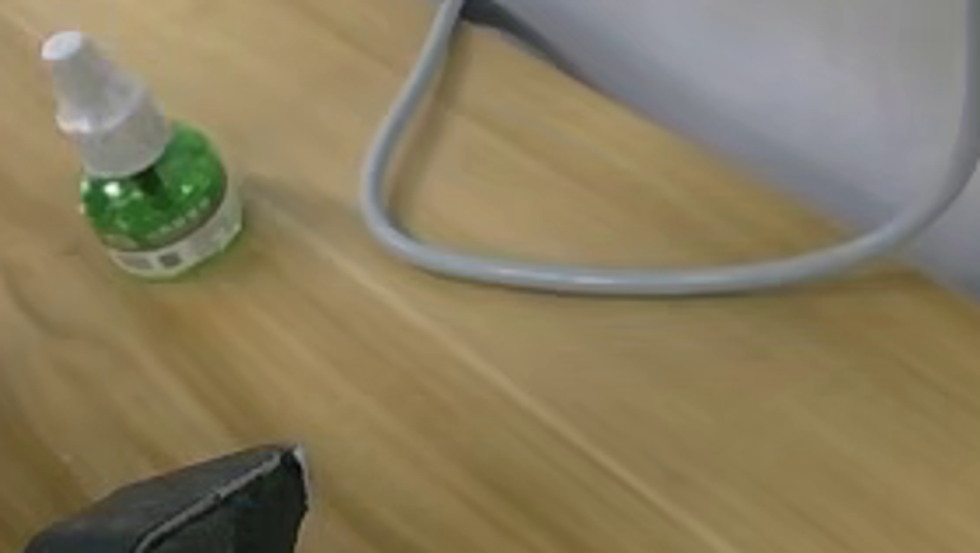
What does the white cap @ x=103, y=110 measure lengthwise?
1: 0.5 centimetres
2: 1.0 centimetres
3: 2.2 centimetres
4: 4.6 centimetres
4
Camera distance of the white cap @ x=103, y=110?
1: 27.5 centimetres
2: 40.5 centimetres
3: 59.5 centimetres
2
How much is the width of the white cap @ x=103, y=110?
1: 12.1 centimetres
2: 5.6 centimetres
3: 2.6 centimetres
3
Please tell me the depth of the bottle @ x=159, y=197 as seen from the camera.
1: 24.2 centimetres
2: 13.8 centimetres
3: 42.4 centimetres
3
